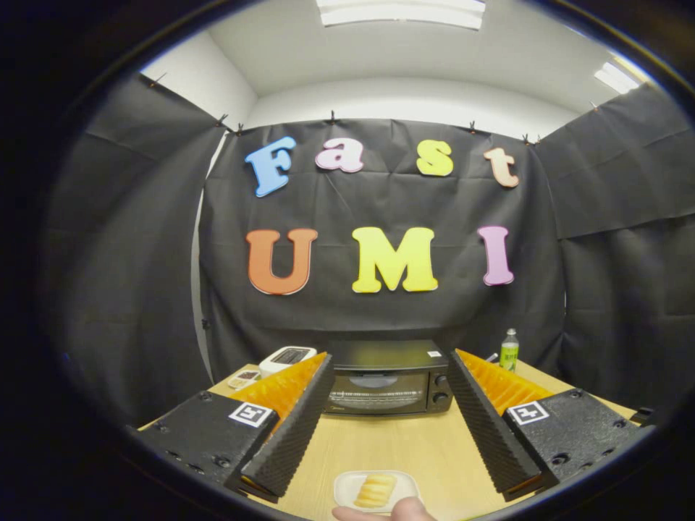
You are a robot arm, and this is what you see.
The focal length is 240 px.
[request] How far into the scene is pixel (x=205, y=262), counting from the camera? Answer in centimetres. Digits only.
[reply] 99.1
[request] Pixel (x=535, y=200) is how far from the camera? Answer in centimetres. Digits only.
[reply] 90.6
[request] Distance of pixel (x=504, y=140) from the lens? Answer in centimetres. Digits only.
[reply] 102.6
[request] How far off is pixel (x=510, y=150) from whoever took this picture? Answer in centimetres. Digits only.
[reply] 100.2
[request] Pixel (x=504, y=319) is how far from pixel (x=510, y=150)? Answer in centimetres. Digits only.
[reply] 110.4
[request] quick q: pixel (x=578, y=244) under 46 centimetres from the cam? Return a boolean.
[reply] false
